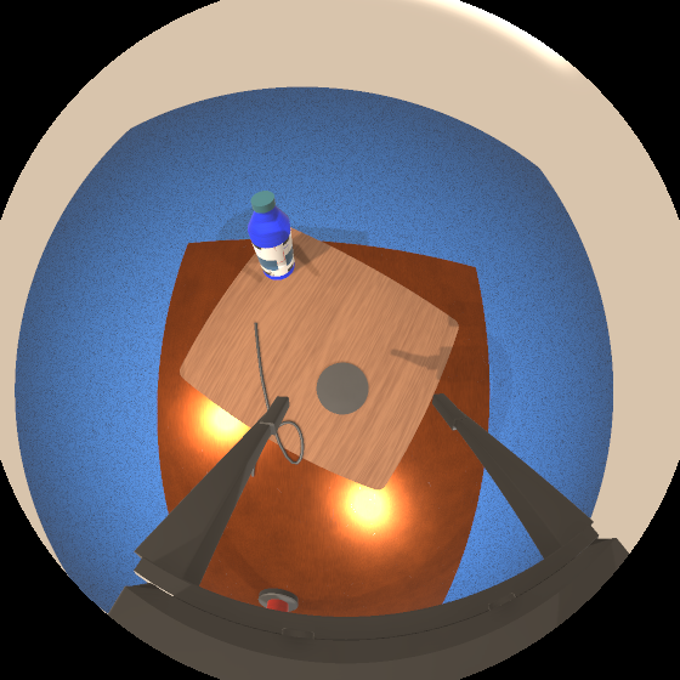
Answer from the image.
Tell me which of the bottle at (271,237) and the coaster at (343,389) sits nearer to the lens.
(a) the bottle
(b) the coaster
(a)
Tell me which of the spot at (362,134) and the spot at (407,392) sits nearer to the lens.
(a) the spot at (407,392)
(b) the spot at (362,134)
(a)
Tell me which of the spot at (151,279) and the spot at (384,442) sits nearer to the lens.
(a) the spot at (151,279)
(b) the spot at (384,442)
(b)
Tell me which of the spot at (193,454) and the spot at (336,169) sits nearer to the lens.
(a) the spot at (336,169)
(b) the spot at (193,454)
(b)
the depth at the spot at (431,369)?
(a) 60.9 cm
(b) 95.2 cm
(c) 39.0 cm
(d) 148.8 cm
(c)
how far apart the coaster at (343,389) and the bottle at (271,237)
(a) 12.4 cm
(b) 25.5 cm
(b)
